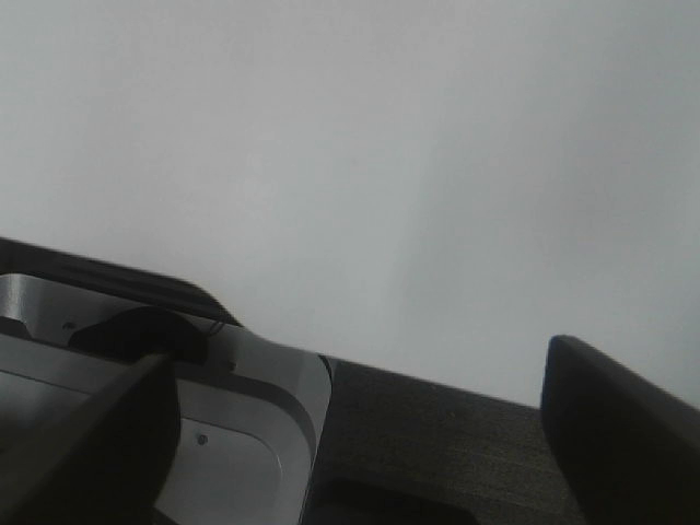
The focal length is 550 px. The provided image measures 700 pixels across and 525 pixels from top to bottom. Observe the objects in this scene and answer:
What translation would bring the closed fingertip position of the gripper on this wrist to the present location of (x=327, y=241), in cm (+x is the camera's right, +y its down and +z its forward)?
(-1.3, -3.2, 18.4)

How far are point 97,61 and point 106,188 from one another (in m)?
0.069

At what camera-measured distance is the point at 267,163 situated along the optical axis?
0.301 meters

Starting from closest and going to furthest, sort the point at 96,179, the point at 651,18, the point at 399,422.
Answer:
1. the point at 651,18
2. the point at 96,179
3. the point at 399,422

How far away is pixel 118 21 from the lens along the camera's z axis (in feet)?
0.977

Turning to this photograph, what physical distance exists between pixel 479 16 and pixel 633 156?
109mm

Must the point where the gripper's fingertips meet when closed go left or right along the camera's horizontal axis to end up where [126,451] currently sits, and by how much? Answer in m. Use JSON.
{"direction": "left", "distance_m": 0.038}

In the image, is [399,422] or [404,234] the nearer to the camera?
[404,234]

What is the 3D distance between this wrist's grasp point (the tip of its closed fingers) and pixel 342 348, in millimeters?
192

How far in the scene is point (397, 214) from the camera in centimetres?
30.0

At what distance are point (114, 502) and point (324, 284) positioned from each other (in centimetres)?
22.0

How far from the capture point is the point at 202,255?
0.310 meters

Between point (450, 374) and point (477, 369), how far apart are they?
0.015m

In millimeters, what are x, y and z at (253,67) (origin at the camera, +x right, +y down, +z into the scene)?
(-52, -95, 296)

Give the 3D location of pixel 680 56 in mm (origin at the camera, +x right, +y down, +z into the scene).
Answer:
(169, -95, 281)

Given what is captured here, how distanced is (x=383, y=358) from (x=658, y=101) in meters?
0.198

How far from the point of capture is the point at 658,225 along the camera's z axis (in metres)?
0.291

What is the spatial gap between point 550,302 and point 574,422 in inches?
8.52

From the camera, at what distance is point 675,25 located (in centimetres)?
28.0

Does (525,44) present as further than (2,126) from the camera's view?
No

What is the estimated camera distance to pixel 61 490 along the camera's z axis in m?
0.071

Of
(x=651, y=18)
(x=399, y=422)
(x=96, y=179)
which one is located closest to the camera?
(x=651, y=18)

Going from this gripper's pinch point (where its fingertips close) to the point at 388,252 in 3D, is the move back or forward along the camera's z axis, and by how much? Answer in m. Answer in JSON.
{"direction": "forward", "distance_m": 0.182}

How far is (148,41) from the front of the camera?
298 millimetres

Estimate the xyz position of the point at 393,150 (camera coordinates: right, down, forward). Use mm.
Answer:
(24, -50, 296)

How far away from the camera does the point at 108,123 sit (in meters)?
0.304
